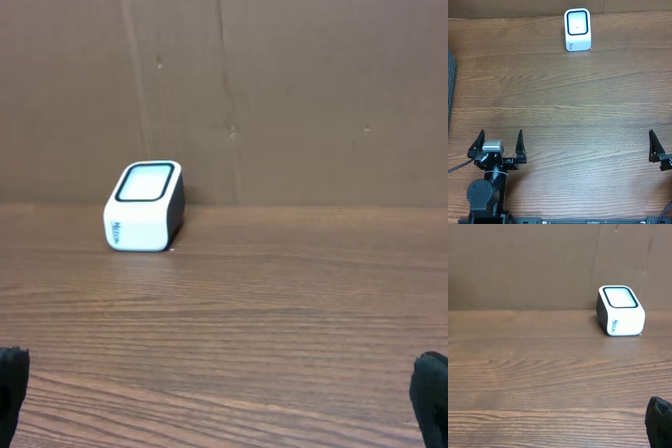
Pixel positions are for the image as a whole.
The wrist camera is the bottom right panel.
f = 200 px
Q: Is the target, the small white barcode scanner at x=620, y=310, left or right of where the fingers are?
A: Right.
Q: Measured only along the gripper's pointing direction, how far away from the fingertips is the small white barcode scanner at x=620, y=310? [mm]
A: About 373 mm.
